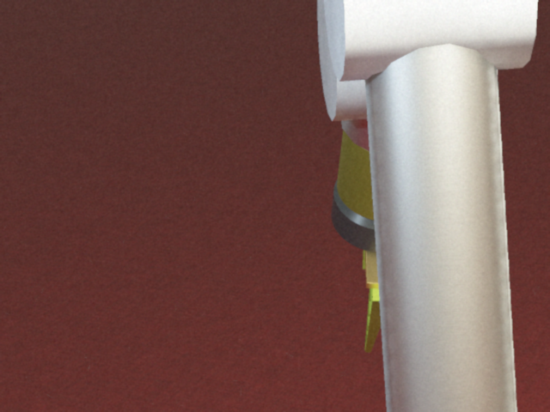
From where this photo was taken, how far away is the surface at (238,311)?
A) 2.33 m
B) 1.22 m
A) 2.33 m
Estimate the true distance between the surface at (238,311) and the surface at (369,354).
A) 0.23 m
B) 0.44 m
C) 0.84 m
A) 0.23 m
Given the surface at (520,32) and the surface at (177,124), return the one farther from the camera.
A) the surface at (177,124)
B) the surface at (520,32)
A) the surface at (177,124)
